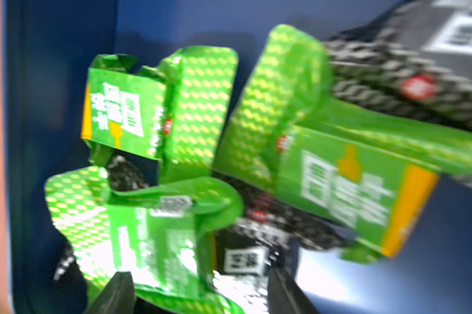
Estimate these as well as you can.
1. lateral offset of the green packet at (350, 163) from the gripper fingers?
About 45mm to the right, I think.
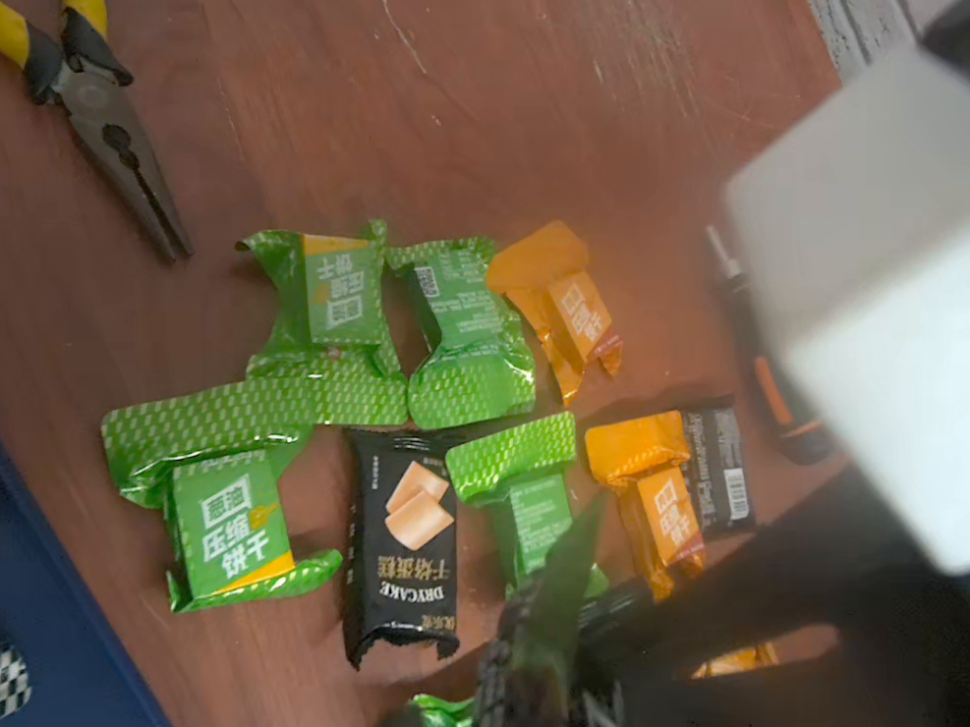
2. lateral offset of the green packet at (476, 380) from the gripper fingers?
About 25mm to the left, I think.
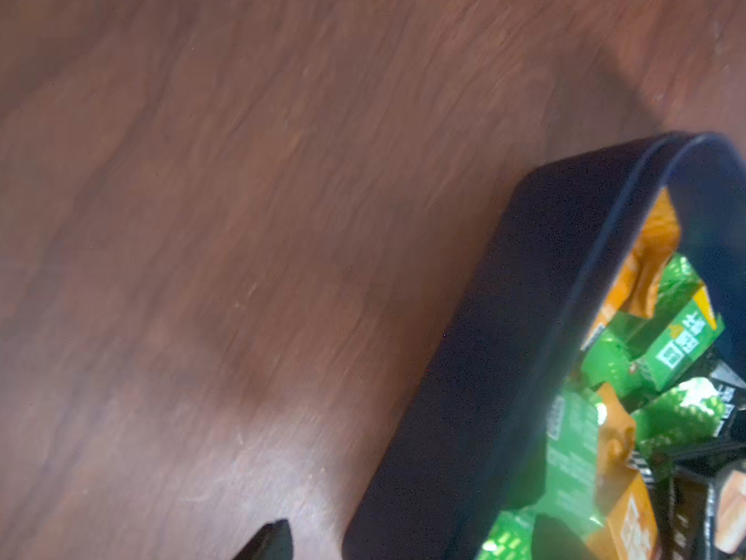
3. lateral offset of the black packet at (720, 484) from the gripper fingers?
About 122mm to the right, I think.
